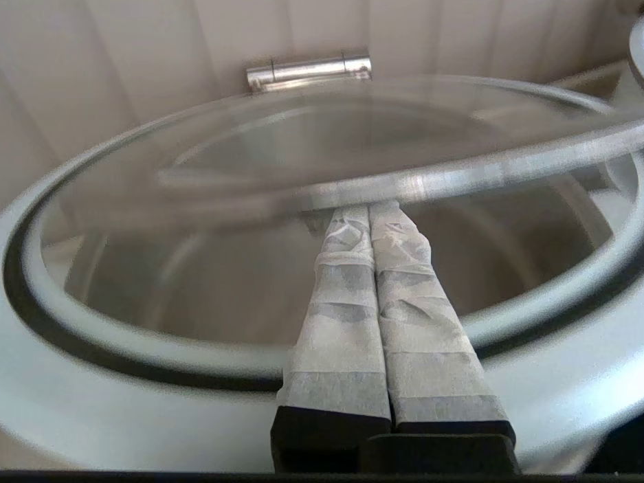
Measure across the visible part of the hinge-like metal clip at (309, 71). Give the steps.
True size: about 12.6 cm
Endpoints: (247, 80), (370, 63)
Size in the image = sqrt((370 - 247)^2 + (80 - 63)^2) = 124 px
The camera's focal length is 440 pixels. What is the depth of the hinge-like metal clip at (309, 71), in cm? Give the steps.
Distance = focal length * true size / size in the image = 440 * 12.6 / 124 = 44.7 cm
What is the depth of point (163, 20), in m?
0.370
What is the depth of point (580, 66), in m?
0.603
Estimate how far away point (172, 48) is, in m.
0.386
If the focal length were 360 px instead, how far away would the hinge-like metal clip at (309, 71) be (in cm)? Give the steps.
Distance = focal length * true size / size in the image = 360 * 12.6 / 124 = 36.6 cm
